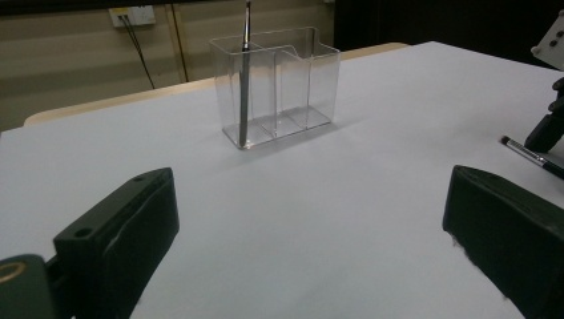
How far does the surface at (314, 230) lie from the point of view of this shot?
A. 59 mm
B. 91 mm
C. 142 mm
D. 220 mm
D.
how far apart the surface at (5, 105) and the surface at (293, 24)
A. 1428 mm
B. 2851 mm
A.
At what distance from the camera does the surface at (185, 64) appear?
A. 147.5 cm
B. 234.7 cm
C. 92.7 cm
A.
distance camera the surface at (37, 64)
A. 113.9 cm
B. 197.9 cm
A.
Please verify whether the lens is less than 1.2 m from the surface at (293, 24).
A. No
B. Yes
A.
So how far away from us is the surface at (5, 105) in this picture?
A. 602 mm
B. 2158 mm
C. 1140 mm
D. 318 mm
C.
